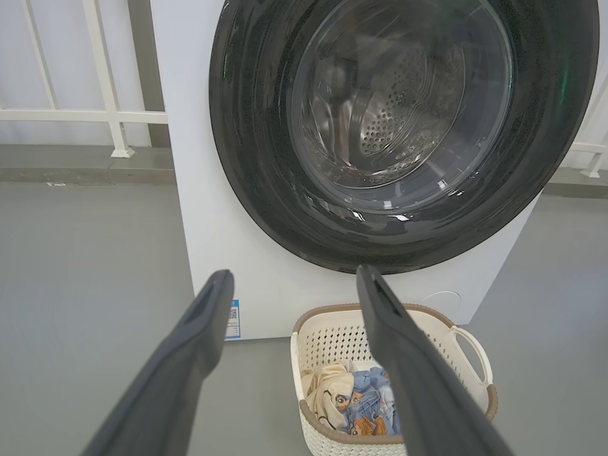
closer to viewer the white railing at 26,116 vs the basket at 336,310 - The basket
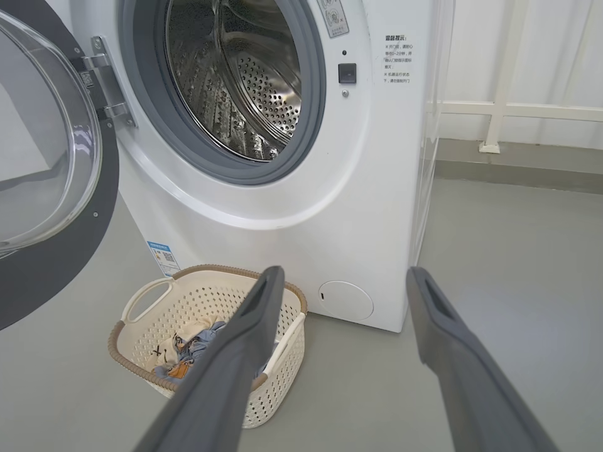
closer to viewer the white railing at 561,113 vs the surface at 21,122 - The surface at 21,122
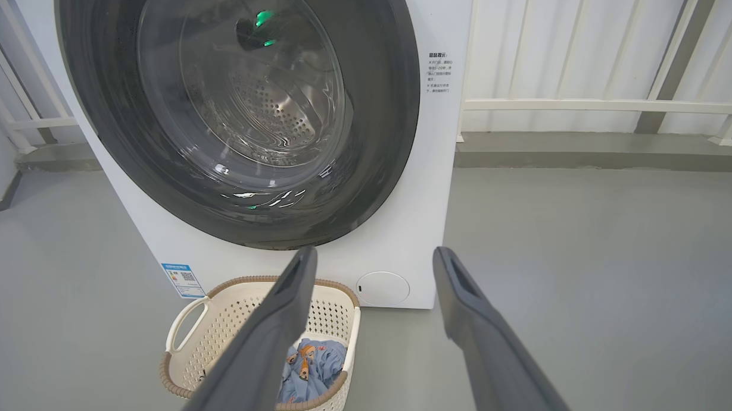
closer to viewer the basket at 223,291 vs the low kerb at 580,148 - The basket
